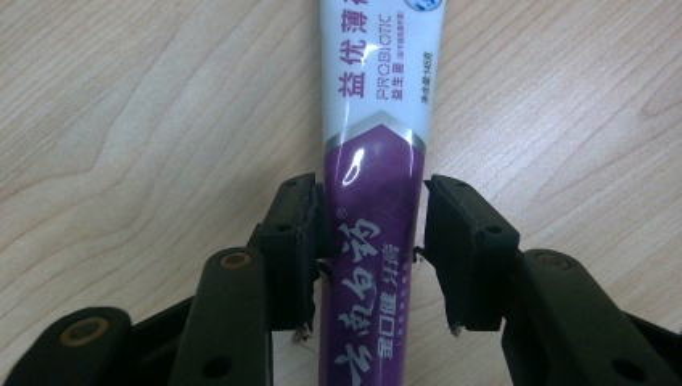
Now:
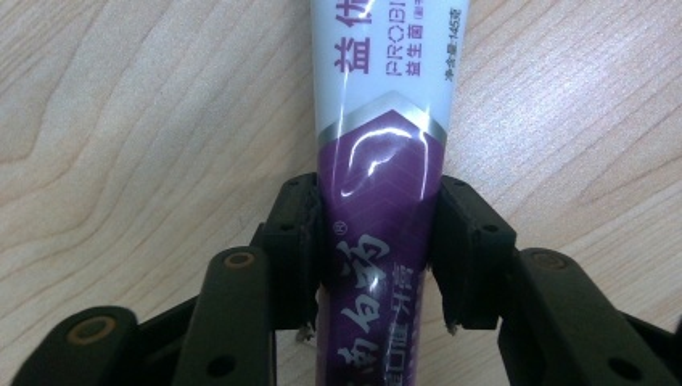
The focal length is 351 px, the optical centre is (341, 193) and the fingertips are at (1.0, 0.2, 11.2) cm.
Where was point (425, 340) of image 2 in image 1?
[416, 325]
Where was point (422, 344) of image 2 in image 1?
[413, 329]
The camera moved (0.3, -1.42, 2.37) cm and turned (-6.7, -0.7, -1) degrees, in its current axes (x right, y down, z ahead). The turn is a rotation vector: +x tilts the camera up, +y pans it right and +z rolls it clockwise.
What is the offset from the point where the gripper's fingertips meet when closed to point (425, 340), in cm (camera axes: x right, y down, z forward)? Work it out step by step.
In image 1: (416, 325)
Lens distortion: small
Without the rotation = (416, 325) rotated by (6.7, 0.7, 1) degrees = (416, 281)
Parallax in y = 281 - 340 = -59 px
Pixels from centre = 281 - 193 = 88 px
Depth = (focal length * move down - pixels from centre * move ahead) / parallax = (351 * (-1.42) - 88 * 2.37) / (-59) = (-498.42 - 208.56) / (-59) = -706.98 / (-59) = 12.0 cm
Right of the camera = (x - centre x) * depth / focal length = (425 - 341) * 12.0 / 351 = 2.9 cm
Down from the camera = (y - centre y) * depth / focal length = (340 - 193) * 12.0 / 351 = 5.0 cm
From the fingertips = (right, down, depth) - fingertips = (2.9, 5.0, 12.0) - (1.0, 0.2, 11.2) = (1.9, 4.8, 0.8) cm
Between the fingers? no
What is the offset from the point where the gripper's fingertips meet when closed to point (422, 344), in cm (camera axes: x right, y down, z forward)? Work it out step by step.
In image 1: (413, 329)
Lens distortion: small
Without the rotation = (413, 329) rotated by (6.7, 0.7, 1) degrees = (413, 285)
Parallax in y = 285 - 344 = -59 px
Pixels from centre = 285 - 193 = 92 px
Depth = (focal length * move down - pixels from centre * move ahead) / parallax = (351 * (-1.42) - 92 * 2.37) / (-59) = (-498.42 - 218.04) / (-59) = -716.46 / (-59) = 12.1 cm
Right of the camera = (x - centre x) * depth / focal length = (422 - 341) * 12.1 / 351 = 2.8 cm
Down from the camera = (y - centre y) * depth / focal length = (344 - 193) * 12.1 / 351 = 5.2 cm
From the fingertips = (right, down, depth) - fingertips = (2.8, 5.2, 12.1) - (1.0, 0.2, 11.2) = (1.8, 5.0, 0.9) cm
Between the fingers? no
